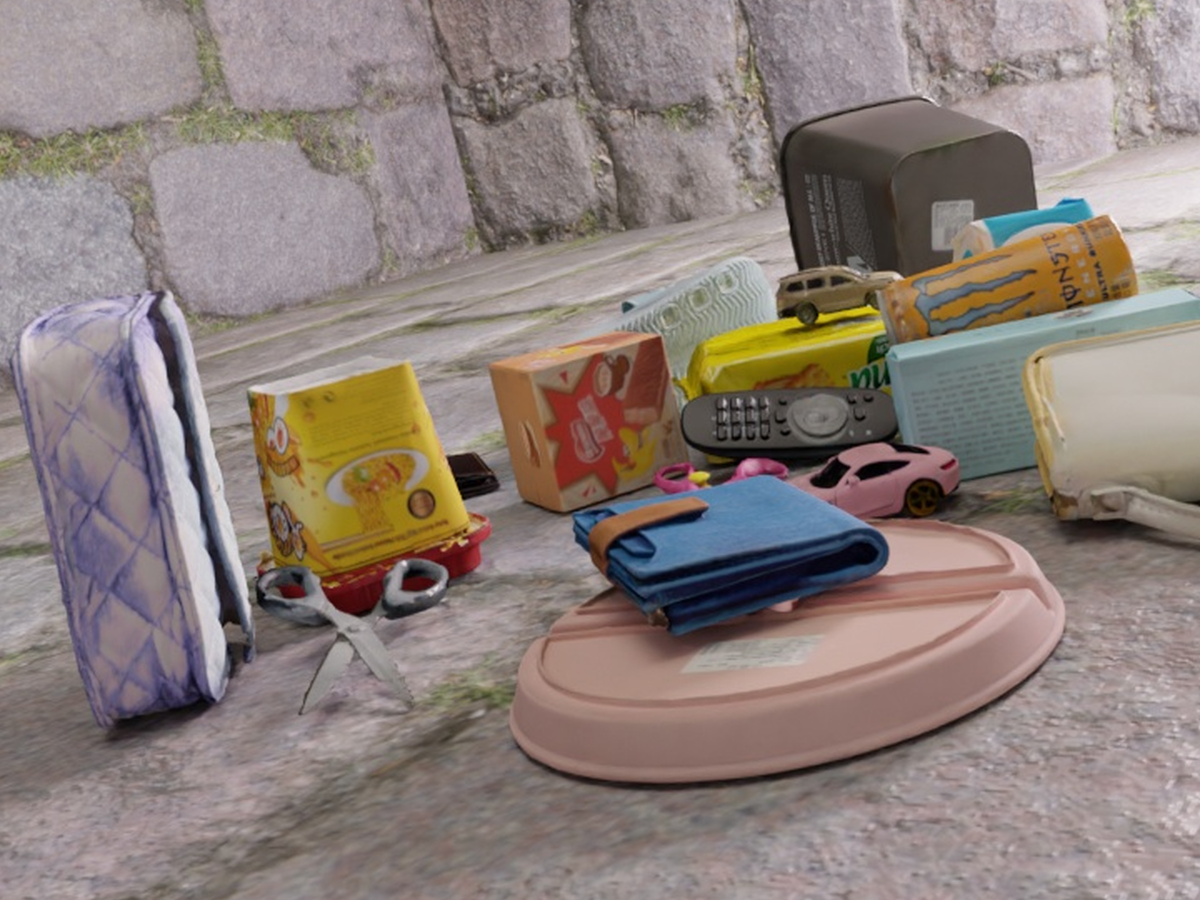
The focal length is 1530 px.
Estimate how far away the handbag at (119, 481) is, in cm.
73.2
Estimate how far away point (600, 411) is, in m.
0.946
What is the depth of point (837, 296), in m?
1.032
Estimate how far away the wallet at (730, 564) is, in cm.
65.3
